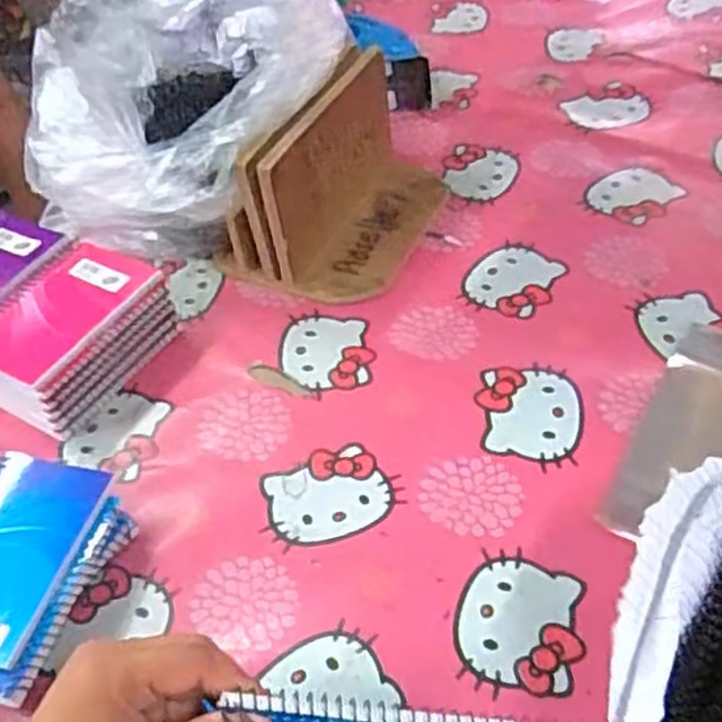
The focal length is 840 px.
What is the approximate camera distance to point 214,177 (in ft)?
2.100

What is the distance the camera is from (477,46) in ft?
3.097

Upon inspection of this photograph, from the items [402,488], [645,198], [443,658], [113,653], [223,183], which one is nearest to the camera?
[113,653]

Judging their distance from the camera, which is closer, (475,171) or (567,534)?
(567,534)

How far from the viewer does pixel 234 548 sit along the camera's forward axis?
1.790 ft

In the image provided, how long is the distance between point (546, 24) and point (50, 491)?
74.7cm

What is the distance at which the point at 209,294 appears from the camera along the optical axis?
2.334 feet

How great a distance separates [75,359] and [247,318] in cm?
14.3

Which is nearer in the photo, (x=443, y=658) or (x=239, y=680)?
(x=239, y=680)

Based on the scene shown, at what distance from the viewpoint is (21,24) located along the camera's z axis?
1898 millimetres

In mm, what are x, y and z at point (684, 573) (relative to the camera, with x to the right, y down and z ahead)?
(159, 104, 404)

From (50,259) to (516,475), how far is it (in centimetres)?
40.4

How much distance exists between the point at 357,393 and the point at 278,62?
10.00 inches

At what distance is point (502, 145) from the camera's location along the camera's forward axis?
0.811 meters

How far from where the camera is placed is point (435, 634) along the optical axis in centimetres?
48.7

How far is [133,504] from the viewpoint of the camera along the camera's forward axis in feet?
1.895

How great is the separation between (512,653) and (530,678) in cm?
1.7

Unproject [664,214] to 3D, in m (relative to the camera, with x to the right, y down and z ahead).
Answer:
(0.261, -0.125, 0.713)

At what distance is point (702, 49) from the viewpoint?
867mm

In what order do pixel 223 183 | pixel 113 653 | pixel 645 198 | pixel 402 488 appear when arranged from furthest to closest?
pixel 645 198, pixel 223 183, pixel 402 488, pixel 113 653

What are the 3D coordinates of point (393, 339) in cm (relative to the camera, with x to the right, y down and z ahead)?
(2.5, -1.7, 65.3)

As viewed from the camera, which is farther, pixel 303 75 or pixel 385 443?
pixel 303 75

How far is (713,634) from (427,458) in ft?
0.759
